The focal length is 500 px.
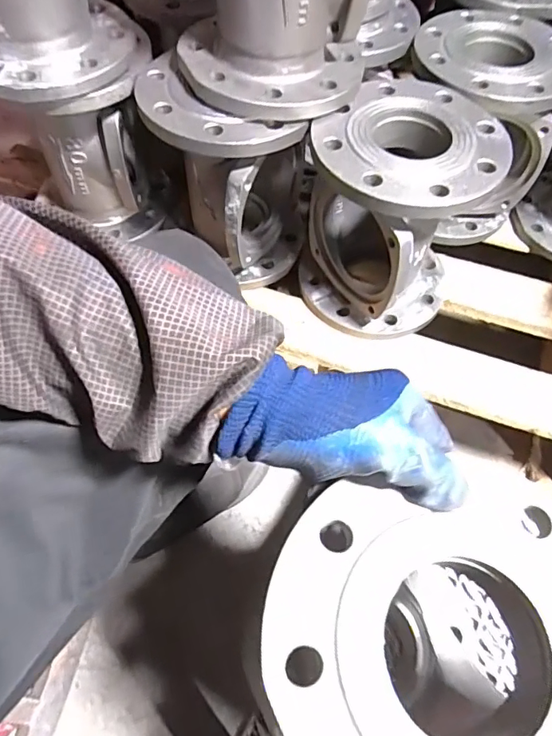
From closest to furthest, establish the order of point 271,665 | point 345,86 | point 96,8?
point 271,665
point 345,86
point 96,8

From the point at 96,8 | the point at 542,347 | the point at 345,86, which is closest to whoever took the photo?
the point at 345,86

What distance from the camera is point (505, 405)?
23.40 inches

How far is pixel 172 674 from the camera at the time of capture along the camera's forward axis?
23.63 inches

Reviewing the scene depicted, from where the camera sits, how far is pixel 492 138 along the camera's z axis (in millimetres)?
490

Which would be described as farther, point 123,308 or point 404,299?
point 404,299

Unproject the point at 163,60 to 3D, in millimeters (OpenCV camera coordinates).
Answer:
(-124, -338, 549)

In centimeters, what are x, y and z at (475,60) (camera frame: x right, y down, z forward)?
(22.5, -34.8, 56.6)

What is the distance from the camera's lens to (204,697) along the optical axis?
584mm

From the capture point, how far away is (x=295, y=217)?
0.696m

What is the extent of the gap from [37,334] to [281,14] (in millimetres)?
380

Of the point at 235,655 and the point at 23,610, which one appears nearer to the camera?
the point at 23,610

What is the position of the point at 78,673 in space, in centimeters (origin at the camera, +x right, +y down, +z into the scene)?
(-23.4, 36.2, 59.4)

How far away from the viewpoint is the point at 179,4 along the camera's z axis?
0.608 meters

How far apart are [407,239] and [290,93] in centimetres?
18.3

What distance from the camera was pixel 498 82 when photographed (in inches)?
21.36

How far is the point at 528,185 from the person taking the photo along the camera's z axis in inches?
25.99

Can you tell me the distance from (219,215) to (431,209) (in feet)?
0.823

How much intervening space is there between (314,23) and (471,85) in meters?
0.189

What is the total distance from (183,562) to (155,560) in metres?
0.037

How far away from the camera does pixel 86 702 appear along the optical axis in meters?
0.579

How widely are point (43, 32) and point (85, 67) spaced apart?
45mm
